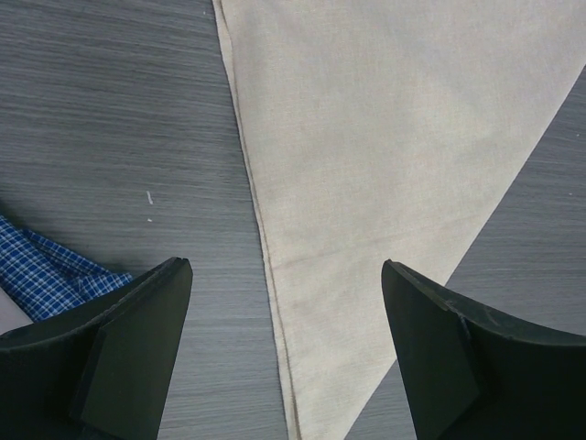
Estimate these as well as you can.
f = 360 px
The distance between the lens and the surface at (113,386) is 3.3 in.
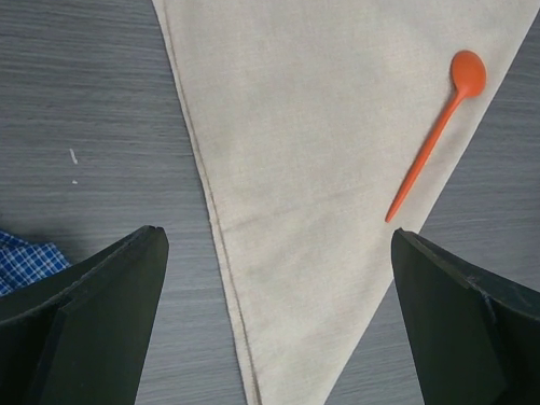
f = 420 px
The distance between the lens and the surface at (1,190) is 11.1 in.
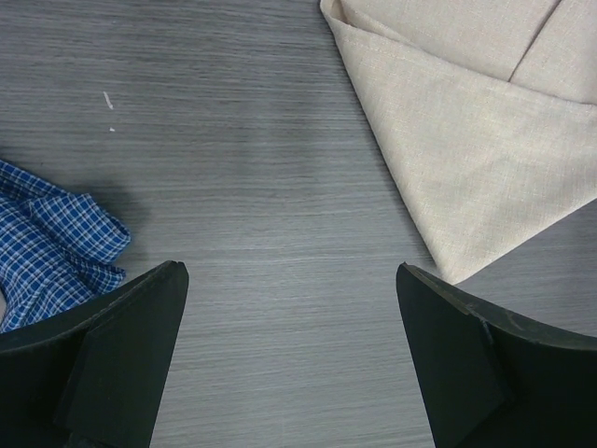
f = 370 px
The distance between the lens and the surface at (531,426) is 2.7 in.
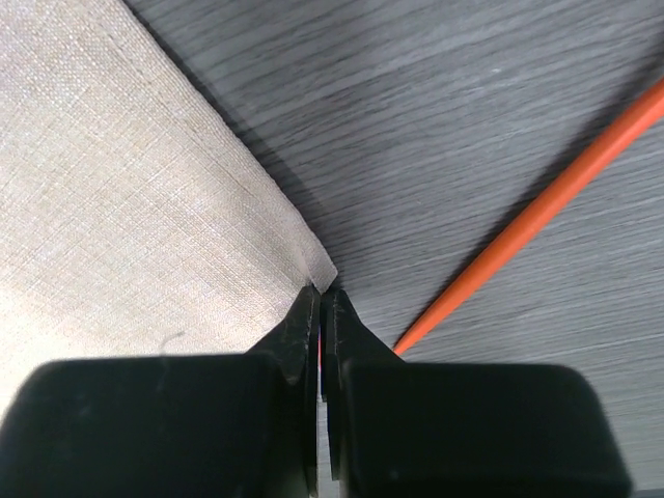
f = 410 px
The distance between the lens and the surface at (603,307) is 6.0 in.
